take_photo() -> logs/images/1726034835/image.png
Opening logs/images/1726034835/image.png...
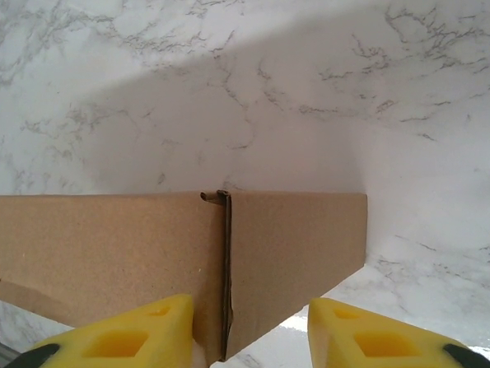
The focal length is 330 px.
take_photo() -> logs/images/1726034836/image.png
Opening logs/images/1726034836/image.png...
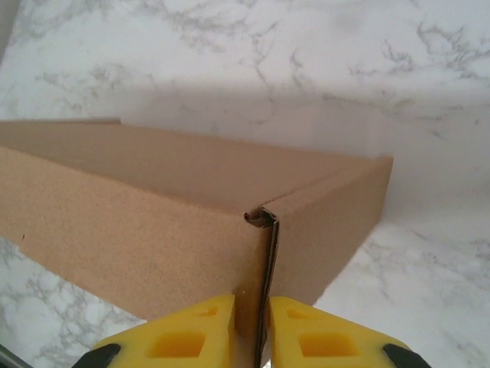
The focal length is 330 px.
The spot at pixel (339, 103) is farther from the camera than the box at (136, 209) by 0.15 meters.
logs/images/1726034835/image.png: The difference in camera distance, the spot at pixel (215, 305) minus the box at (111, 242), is -0.03 meters.
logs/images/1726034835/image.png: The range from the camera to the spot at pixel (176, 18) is 0.32 meters.
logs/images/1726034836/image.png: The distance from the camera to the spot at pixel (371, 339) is 0.07 meters.
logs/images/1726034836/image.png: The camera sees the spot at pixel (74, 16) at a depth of 0.51 meters.
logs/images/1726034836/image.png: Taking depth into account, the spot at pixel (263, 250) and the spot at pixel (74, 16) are 0.58 meters apart.
